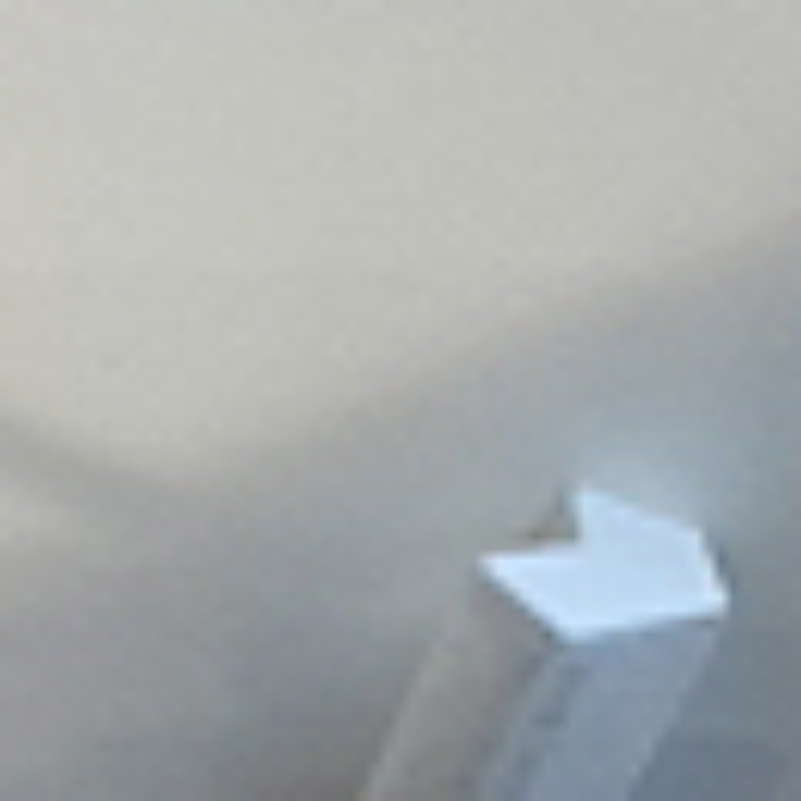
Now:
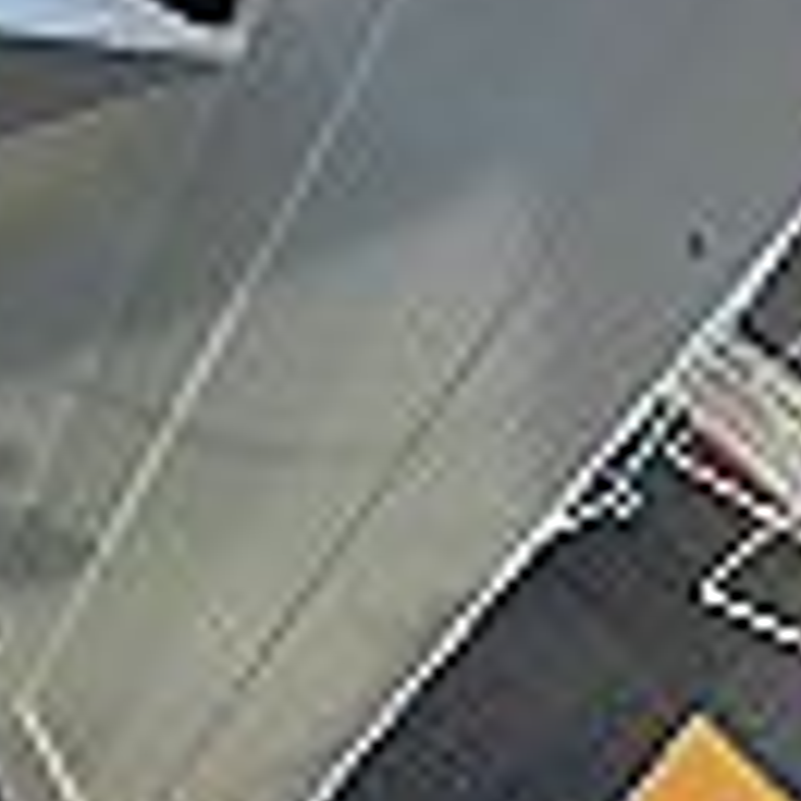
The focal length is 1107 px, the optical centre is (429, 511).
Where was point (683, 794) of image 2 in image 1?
out of view
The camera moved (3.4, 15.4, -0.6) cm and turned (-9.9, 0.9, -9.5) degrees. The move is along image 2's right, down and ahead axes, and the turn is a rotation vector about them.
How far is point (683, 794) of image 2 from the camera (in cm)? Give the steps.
In image 1: out of view, so can't triangulate
Estimated depth ~ 171.4 cm
